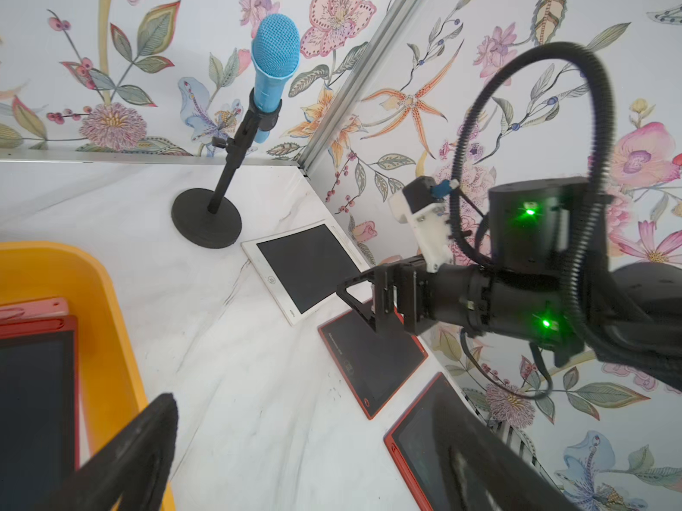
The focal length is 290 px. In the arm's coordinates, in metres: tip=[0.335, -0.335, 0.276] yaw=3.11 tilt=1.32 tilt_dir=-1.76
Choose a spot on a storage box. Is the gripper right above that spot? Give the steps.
Storage box: pixel (107, 297)
Going straight down, the gripper lands at: (147, 510)
Error right in the image ≈ -0.096 m
Error up in the image ≈ 0.125 m
Image right, in the arm's axes = (cos(yaw), sin(yaw)) = (cos(3.11), sin(3.11)) = (-1.000, 0.032)
Image up, in the arm's axes = (-sin(yaw), cos(yaw)) = (-0.032, -1.000)
Move = error right × image right + error up × image up = -0.096 × (-1.000, 0.032) + 0.125 × (-0.032, -1.000) = (0.092, -0.128) m
Goal = tip + move = (0.335, -0.335) + (0.092, -0.128) = (0.427, -0.463) m
Distance to move = √(0.092² + (-0.128)²) = 0.158 m
Lined up (within 0.02 m)? 0.158 ≥ 0.02, so no
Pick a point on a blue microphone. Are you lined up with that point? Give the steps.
Blue microphone: pixel (276, 60)
Going straight down, the gripper lands at: (147, 510)
Error right in the image ≈ -0.042 m (measured in the arm's xy plane; from this camera angle, the point appears right of the landing spot)
Error up in the image ≈ 0.281 m
Image right, in the arm's axes = (cos(yaw), sin(yaw)) = (cos(3.11), sin(3.11)) = (-1.000, 0.032)
Image up, in the arm's axes = (-sin(yaw), cos(yaw)) = (-0.032, -1.000)
Move = error right × image right + error up × image up = -0.042 × (-1.000, 0.032) + 0.281 × (-0.032, -1.000) = (0.033, -0.282) m
Goal = tip + move = (0.335, -0.335) + (0.033, -0.282) = (0.368, -0.617) m
Distance to move = √(0.033² + (-0.282)²) = 0.284 m
Lined up (within 0.02 m)? 0.284 ≥ 0.02, so no
